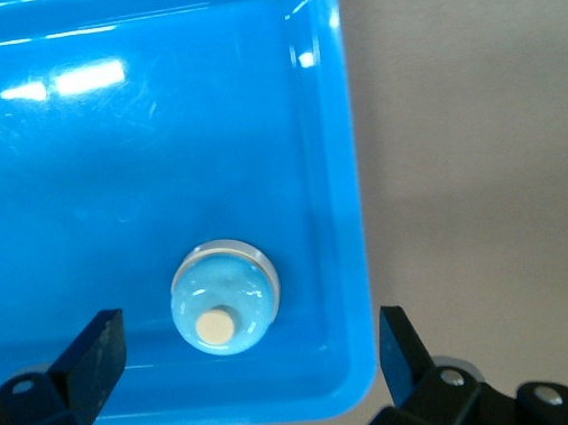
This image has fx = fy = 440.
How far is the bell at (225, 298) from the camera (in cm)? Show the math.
Actual size ~ 6.1 cm
Edge pixels: (225, 239), (225, 354)
Size in pixels = 354 - 239 = 115 px
Depth = focal length * actual size / size in pixels = 440 * 6.1 / 115 = 23.3 cm
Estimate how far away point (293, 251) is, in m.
0.256
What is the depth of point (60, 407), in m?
0.095
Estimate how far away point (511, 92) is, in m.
0.236
